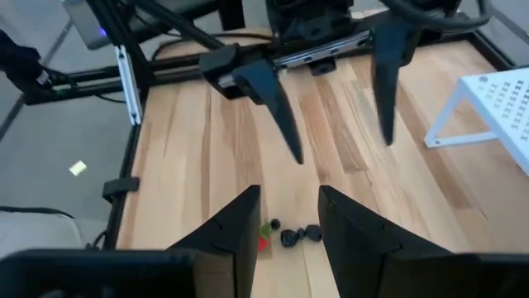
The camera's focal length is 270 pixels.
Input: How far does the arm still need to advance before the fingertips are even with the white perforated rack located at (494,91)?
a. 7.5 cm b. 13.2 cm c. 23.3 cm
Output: c.
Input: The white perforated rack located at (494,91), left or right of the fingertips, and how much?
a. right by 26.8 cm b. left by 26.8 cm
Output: a.
